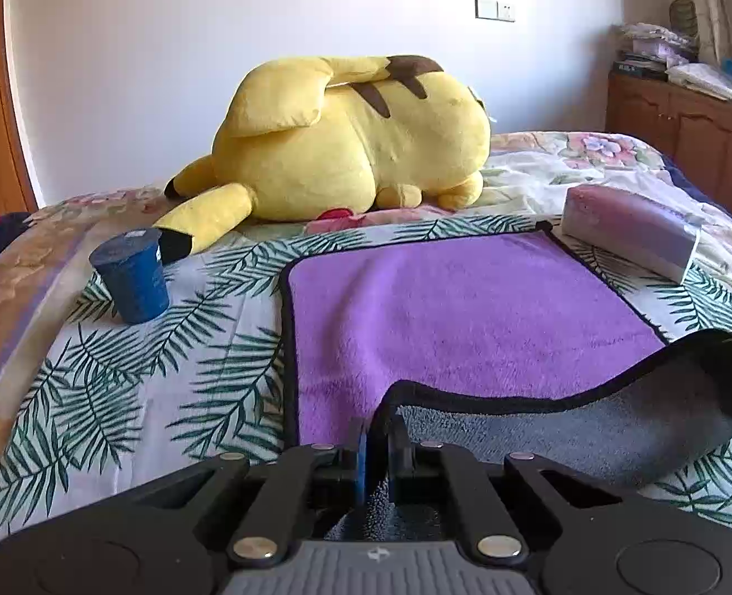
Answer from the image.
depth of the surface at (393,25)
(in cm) 124.7 centimeters
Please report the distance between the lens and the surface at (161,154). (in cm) 135.1 centimeters
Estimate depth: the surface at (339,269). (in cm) 36.0 centimeters
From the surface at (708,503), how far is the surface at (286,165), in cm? 49.8 centimeters
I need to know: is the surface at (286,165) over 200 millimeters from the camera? yes
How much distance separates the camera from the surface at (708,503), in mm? 142 millimeters
